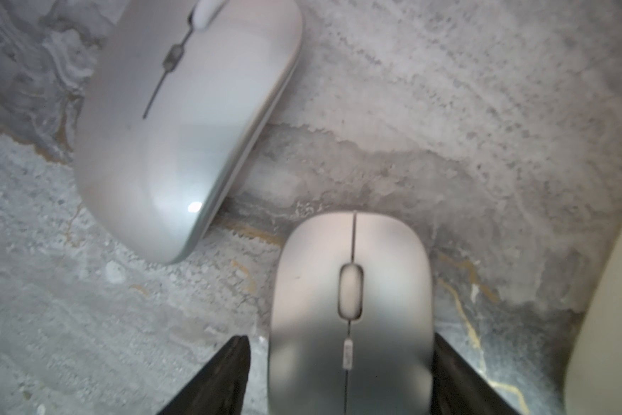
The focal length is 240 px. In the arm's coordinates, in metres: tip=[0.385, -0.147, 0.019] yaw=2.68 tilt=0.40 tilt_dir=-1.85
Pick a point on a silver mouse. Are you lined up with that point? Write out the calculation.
Silver mouse: at (197, 63)
Going straight down, the gripper lands at: (334, 341)
Gap right in the picture ~ -0.040 m
Gap up in the picture ~ 0.094 m
Picture right, in the arm's axes = (cos(yaw), sin(yaw)) = (cos(2.68), sin(2.68)) = (-0.895, 0.445)
Picture up, in the arm's axes = (-sin(yaw), cos(yaw)) = (-0.445, -0.895)
Move = gap right * picture right + gap up * picture up = -0.040 * (-0.895, 0.445) + 0.094 * (-0.445, -0.895) = (-0.006, -0.102) m
New position = tip + move = (0.385, -0.147) + (-0.006, -0.102) = (0.379, -0.249) m
Length of the move = sqrt((-0.006)**2 + (-0.102)**2) = 0.102 m
Lined up (within 0.02 m)? 0.102 >= 0.02, so no
